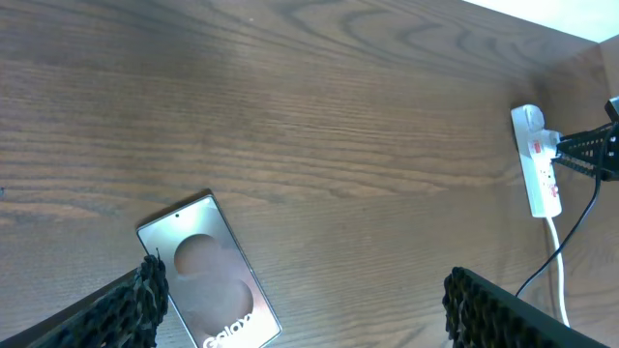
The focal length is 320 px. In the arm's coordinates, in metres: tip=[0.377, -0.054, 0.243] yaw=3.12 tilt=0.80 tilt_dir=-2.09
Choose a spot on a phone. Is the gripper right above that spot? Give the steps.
Phone: at (218, 299)
Spot straight below the gripper: (201, 258)
Offset right in the picture: about 0.018 m
Offset up in the picture: about -0.040 m
Picture right, in the arm's axes = (cos(yaw), sin(yaw)) = (cos(3.12), sin(3.12)) = (-1.000, 0.022)
Picture up, in the arm's axes = (-sin(yaw), cos(yaw)) = (-0.022, -1.000)
Move = offset right * picture right + offset up * picture up = 0.018 * (-1.000, 0.022) + (-0.040) * (-0.022, -1.000) = (-0.017, 0.040) m
New position = tip + move = (0.377, -0.054) + (-0.017, 0.040) = (0.360, -0.014) m
Length of the move = sqrt((-0.017)^2 + 0.040^2) = 0.043 m
Lined up (within 0.02 m)? 0.043 >= 0.02, so no
